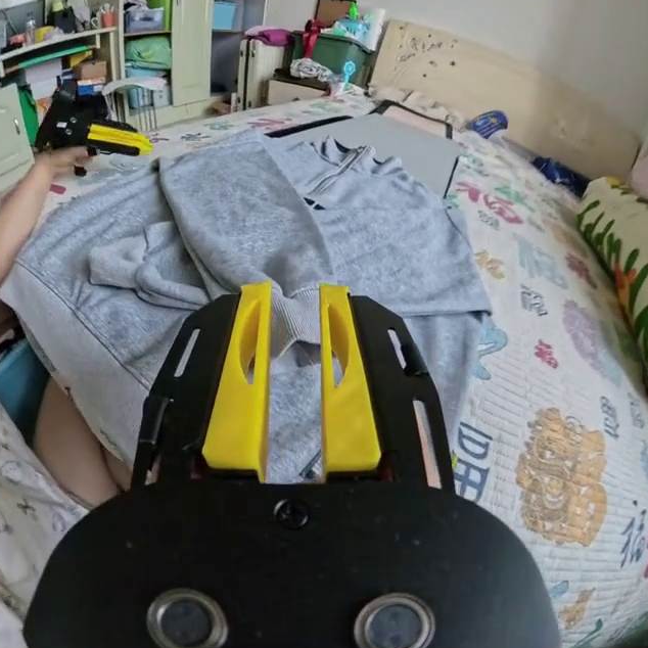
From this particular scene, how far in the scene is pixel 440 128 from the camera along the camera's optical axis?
165.9 centimetres

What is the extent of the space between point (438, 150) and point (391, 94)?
4.078 ft

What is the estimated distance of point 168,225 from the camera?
42.2 cm

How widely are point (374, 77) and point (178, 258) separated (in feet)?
9.778

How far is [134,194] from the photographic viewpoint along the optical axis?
1.668 ft

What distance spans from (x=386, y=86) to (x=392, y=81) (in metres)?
0.081

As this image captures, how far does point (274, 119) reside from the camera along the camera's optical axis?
44.01 inches

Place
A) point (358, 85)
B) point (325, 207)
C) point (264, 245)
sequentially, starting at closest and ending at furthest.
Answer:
point (264, 245) → point (325, 207) → point (358, 85)

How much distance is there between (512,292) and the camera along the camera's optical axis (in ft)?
1.899

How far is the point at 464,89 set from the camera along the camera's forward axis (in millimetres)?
1895

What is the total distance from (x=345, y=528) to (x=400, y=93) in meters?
2.827

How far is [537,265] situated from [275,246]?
0.730m

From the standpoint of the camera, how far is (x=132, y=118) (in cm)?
203.6

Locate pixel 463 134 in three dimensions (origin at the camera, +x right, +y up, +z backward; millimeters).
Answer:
(1120, 1405, -1776)

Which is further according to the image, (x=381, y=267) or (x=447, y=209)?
(x=447, y=209)

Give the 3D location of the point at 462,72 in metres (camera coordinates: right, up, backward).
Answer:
(1.344, 2.197, -1.807)

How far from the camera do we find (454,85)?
6.272 feet

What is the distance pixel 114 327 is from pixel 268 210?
0.359 metres

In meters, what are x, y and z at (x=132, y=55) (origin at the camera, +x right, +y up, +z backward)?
(-1.885, 2.665, -1.633)

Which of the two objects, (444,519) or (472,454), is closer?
(444,519)

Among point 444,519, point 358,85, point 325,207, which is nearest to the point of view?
point 444,519

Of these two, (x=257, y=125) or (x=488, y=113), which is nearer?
(x=257, y=125)

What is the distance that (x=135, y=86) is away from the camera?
146.8 centimetres
